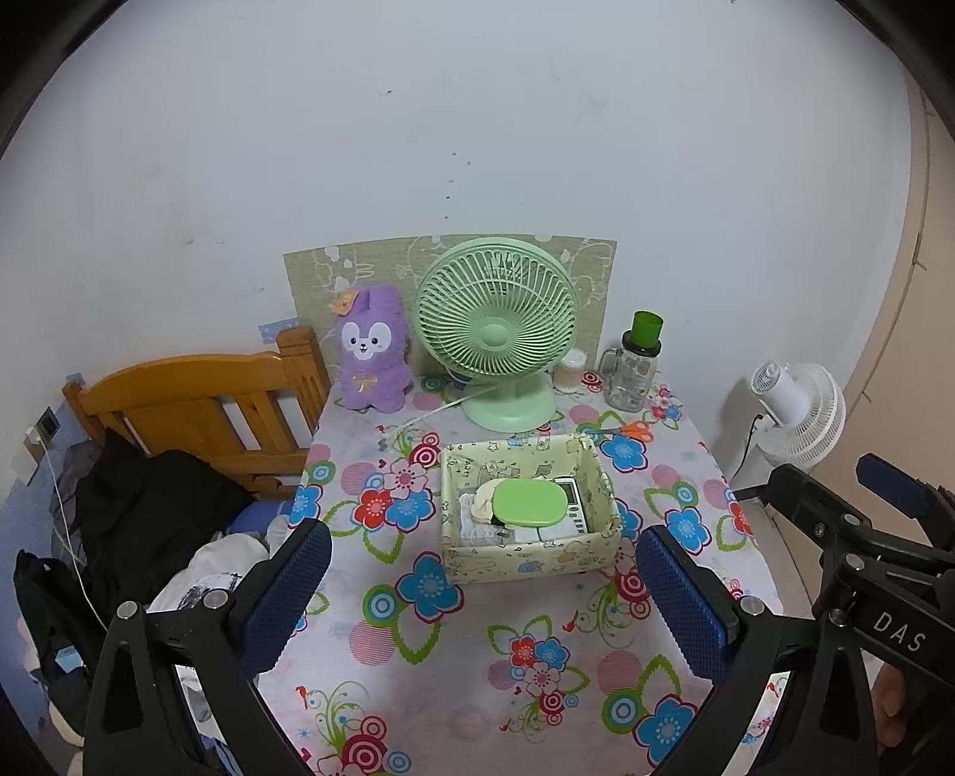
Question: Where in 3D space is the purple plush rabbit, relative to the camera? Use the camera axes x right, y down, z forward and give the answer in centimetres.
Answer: (-18.1, -14.2, 58.8)

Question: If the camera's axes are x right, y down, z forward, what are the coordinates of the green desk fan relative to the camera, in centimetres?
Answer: (1.7, -13.4, 41.7)

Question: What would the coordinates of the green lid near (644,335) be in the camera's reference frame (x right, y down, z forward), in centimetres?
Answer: (27.3, -13.6, 55.8)

